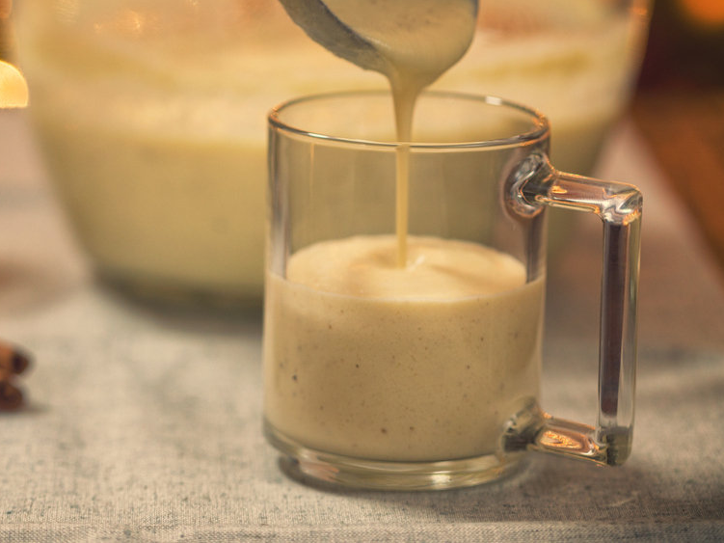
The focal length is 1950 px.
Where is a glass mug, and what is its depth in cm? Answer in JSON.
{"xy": [434, 313], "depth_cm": 52.2}
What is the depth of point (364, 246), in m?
0.545
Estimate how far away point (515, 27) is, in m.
0.637
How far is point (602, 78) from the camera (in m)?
0.649
